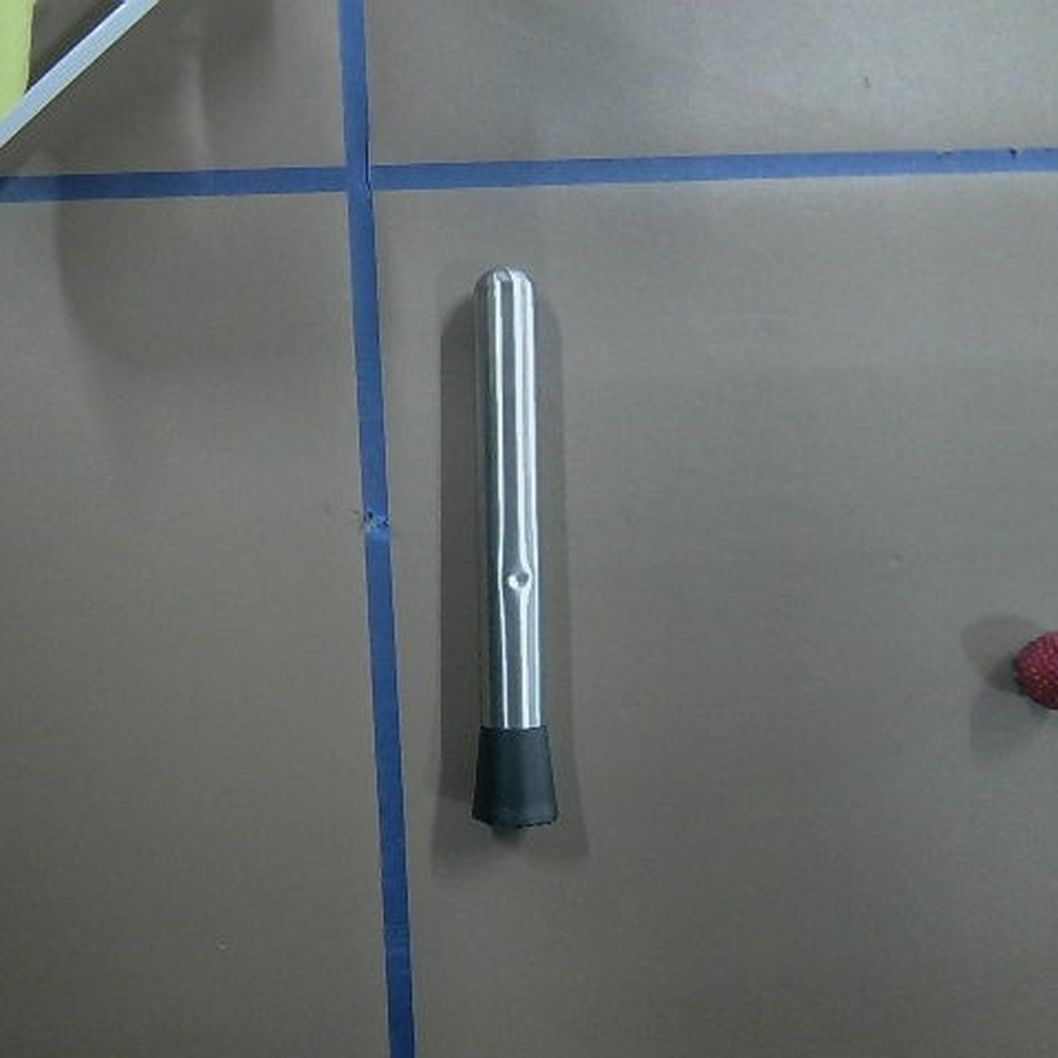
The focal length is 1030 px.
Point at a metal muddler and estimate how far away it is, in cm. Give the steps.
Location: (512, 765)
Edge pixels: (514, 270), (514, 825)
Size in the image = 825 - 270 = 555 px
Real size ≈ 20.5 cm
Distance = focal length * real size / size in the image = 1030 * 20.5 / 555 = 38.0 cm
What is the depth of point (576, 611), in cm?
40.0
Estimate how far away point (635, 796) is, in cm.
40.1
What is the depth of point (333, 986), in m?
0.393
